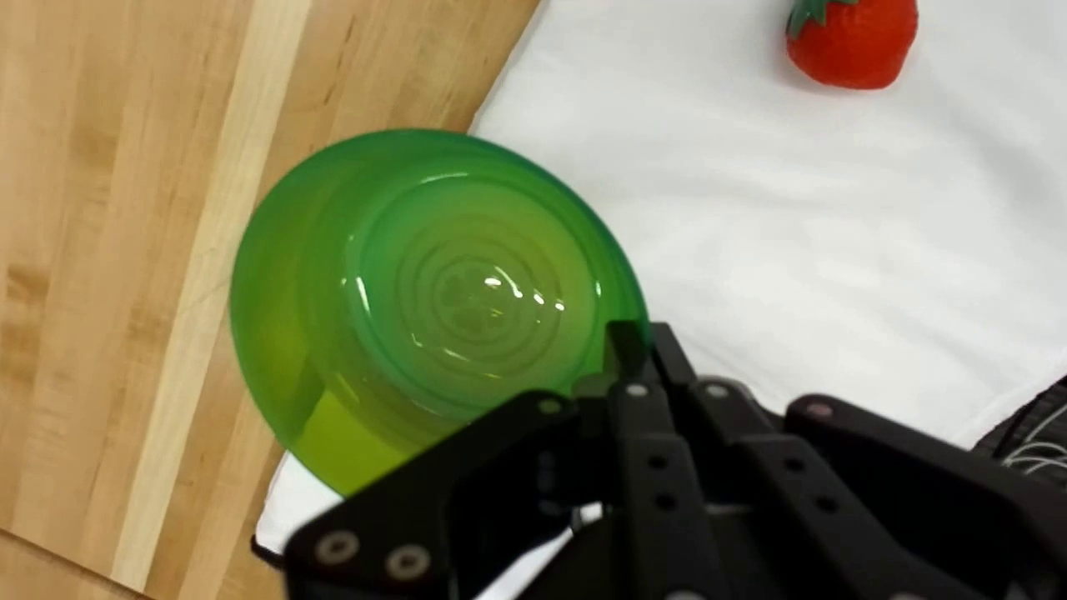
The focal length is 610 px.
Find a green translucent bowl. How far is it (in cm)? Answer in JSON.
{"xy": [449, 283], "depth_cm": 20.0}
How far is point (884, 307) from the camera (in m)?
0.299
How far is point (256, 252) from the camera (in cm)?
19.1
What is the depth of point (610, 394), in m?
0.126
